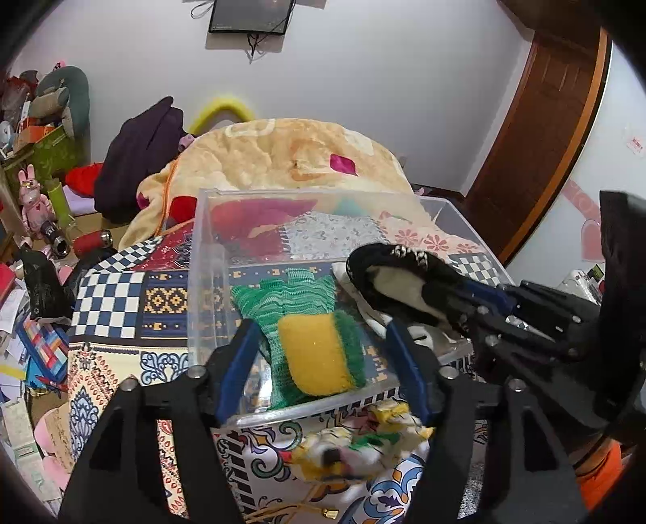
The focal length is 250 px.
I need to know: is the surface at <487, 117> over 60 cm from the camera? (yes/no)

yes

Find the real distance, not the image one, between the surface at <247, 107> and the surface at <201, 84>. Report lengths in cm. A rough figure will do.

A string stretched from the surface at <247, 107> to the surface at <201, 84> would measure 31 cm.

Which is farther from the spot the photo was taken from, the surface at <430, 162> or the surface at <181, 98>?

In terms of distance to the camera, between the surface at <430, 162> and the surface at <181, 98> the larger belongs to the surface at <430, 162>.

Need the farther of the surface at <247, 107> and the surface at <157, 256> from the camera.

Depth comparison of the surface at <247, 107> and the surface at <157, 256>: the farther is the surface at <247, 107>.

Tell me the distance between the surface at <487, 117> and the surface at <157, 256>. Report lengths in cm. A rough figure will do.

As the crow flies, the surface at <487, 117> to the surface at <157, 256> is 242 cm.

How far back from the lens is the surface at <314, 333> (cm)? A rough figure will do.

From the viewpoint of this photo, the surface at <314, 333> is 10 cm away.

